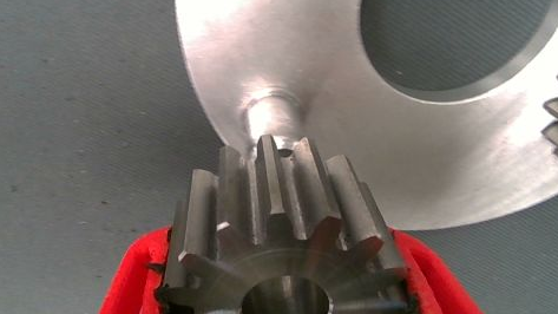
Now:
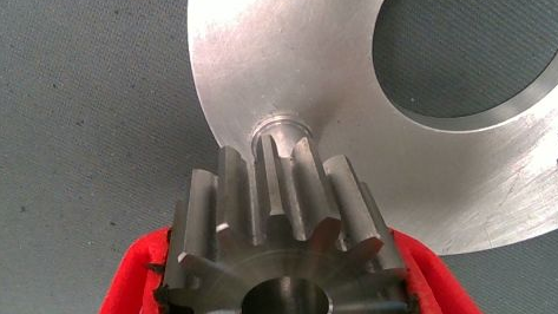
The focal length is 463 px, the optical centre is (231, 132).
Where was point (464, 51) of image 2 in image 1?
[449, 23]
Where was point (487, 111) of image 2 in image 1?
[473, 84]
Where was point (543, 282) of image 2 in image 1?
[530, 257]
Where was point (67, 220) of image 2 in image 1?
[58, 199]
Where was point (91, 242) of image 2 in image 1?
[82, 222]
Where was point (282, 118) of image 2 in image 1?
[272, 90]
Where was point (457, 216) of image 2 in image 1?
[445, 189]
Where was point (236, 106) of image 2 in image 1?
[225, 79]
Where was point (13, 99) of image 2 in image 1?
[3, 75]
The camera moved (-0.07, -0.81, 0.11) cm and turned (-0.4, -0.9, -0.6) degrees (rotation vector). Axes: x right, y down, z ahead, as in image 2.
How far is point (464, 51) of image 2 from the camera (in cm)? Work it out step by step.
Match in image 1: (449, 23)
Lens distortion: small
With the camera's turn undone = (449, 23) rotated by (0.4, 0.9, 0.6) degrees = (459, 21)
Parallax in y = 21 - 51 = -30 px
Pixels from centre = 21 - 132 = -111 px
Depth = (focal length · move down - pixels from centre · move ahead) / parallax = (463 · (-0.81) - (-111) · 0.11) / (-30) = (-375.03 - (-12.21)) / (-30) = -362.82 / (-30) = 12.1 cm
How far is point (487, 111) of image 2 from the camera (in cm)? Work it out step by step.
Match in image 1: (473, 84)
Lens distortion: small
With the camera's turn undone = (473, 84) rotated by (0.4, 0.9, 0.6) degrees = (483, 83)
Parallax in y = 83 - 111 = -28 px
Pixels from centre = 83 - 132 = -49 px
Depth = (focal length · move down - pixels from centre · move ahead) / parallax = (463 · (-0.81) - (-49) · 0.11) / (-28) = (-375.03 - (-5.39)) / (-28) = -369.64 / (-28) = 13.2 cm
